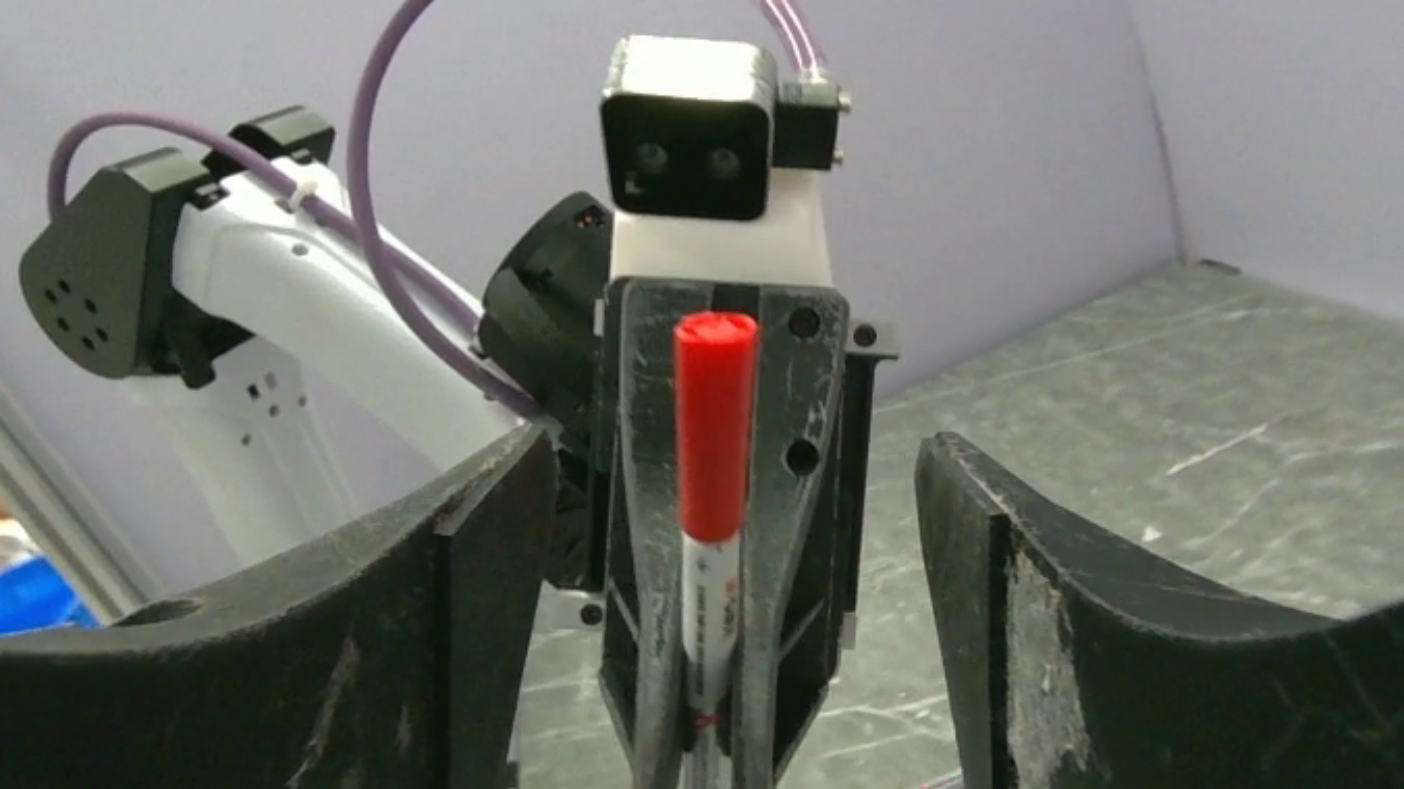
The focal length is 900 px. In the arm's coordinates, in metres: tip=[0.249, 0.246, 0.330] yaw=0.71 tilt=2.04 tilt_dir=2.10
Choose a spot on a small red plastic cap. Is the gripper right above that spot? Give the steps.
Small red plastic cap: at (715, 333)
Going straight down, the gripper lands at: (737, 451)
Offset right in the picture: about 0.005 m, after correcting for the viewing angle (in raw pixels, the point is left of the landing spot)
Offset up in the picture: about -0.006 m, after correcting for the viewing angle (in raw pixels, the point is above the landing spot)
Picture right, in the arm's axes = (cos(yaw), sin(yaw)) = (cos(0.71), sin(0.71)) = (0.758, 0.652)
Picture up, in the arm's axes = (-sin(yaw), cos(yaw)) = (-0.652, 0.758)
Move = offset right * picture right + offset up * picture up = 0.005 * (0.758, 0.652) + (-0.006) * (-0.652, 0.758) = (0.008, -0.001) m
Target = tip + move = (0.249, 0.246) + (0.008, -0.001) = (0.257, 0.245) m
Distance to move = sqrt(0.008^2 + (-0.001)^2) = 0.008 m
Lined up (within 0.02 m)? 0.008 < 0.02, so yes
